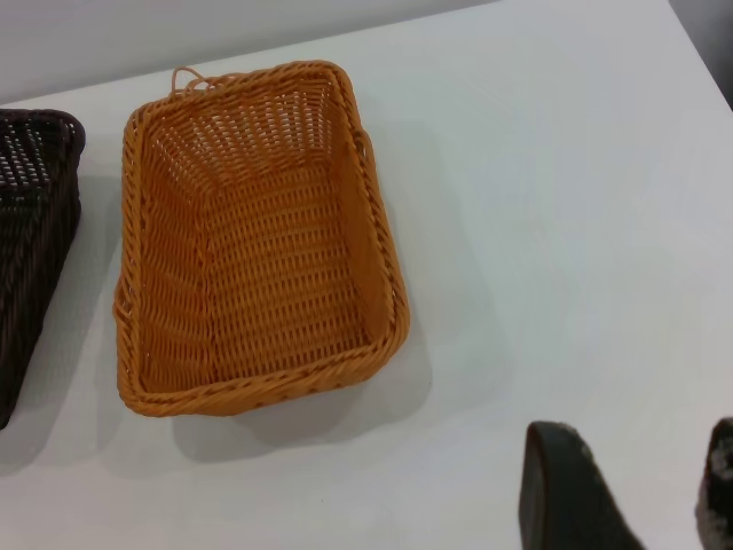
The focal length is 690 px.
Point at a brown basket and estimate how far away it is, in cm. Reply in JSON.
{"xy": [253, 241], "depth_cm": 60.0}
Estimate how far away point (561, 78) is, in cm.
65.1
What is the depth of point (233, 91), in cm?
58.3
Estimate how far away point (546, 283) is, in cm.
54.1
